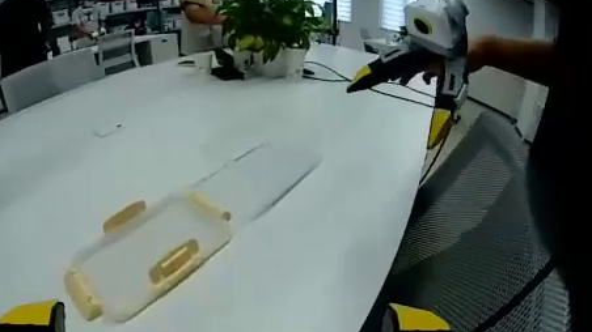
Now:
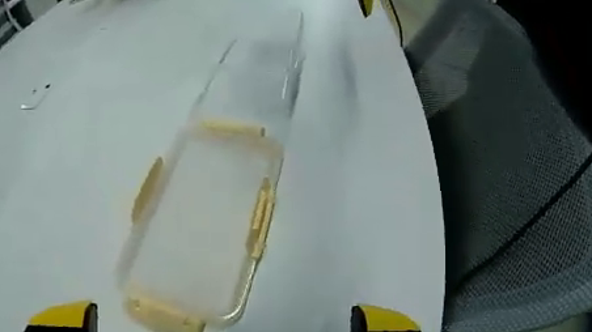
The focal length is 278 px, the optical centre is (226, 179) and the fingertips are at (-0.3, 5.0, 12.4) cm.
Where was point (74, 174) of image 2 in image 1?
[95, 190]
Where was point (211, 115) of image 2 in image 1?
[201, 194]
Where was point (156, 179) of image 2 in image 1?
[135, 216]
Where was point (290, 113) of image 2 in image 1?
[256, 216]
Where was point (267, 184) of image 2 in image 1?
[195, 246]
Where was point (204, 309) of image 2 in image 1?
[109, 303]
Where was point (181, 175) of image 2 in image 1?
[155, 223]
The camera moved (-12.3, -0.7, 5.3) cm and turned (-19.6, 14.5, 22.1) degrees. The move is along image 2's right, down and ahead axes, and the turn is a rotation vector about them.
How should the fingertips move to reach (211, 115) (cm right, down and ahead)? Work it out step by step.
Same point in image 1: (201, 194)
Lens distortion: small
With the camera's turn undone = (201, 194) rotated by (19.6, -14.5, -22.1) degrees = (115, 121)
Shift in x = 115 − 211 = -96 px
Pixels from centre = 115 − 226 = -111 px
Depth = (focal length × move right − pixels from centre × move ahead) / shift = (278 × (-12.3) − (-111) × 5.3) / (-96) = (-3419.4 − (-588.3)) / (-96) = -2831.1 / (-96) = 29.5 cm
Right of the camera = (x − centre x) × depth / focal length = (211 − 226) × 29.5 / 278 = -1.6 cm
Down from the camera = (y − centre y) × depth / focal length = (115 − 179) × 29.5 / 278 = -6.8 cm
Offset = (right, down, depth) − fingertips = (-1.6, -6.8, 29.5) − (-0.3, 5.0, 12.4) = (-1.3, -11.8, 17.1) cm
If I closed now, would that point be between the fingertips? no
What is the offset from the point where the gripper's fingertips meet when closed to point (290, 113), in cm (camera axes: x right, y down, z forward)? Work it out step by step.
Same point in image 1: (256, 216)
Lens distortion: small
With the camera's turn undone = (256, 216) rotated by (19.6, -14.5, -22.1) degrees = (180, 121)
Shift in x = 180 − 290 = -110 px
Pixels from centre = 180 − 226 = -46 px
Depth = (focal length × move right − pixels from centre × move ahead) / shift = (278 × (-12.3) − (-46) × 5.3) / (-110) = (-3419.4 − (-243.8)) / (-110) = -3175.6 / (-110) = 28.9 cm
Right of the camera ≈ 6.9 cm
Down from the camera ≈ -7.1 cm
Offset = (right, down, depth) − fingertips = (6.9, -7.1, 28.9) − (-0.3, 5.0, 12.4) = (7.2, -12.1, 16.5) cm
If I closed now, would that point be between the fingertips? no
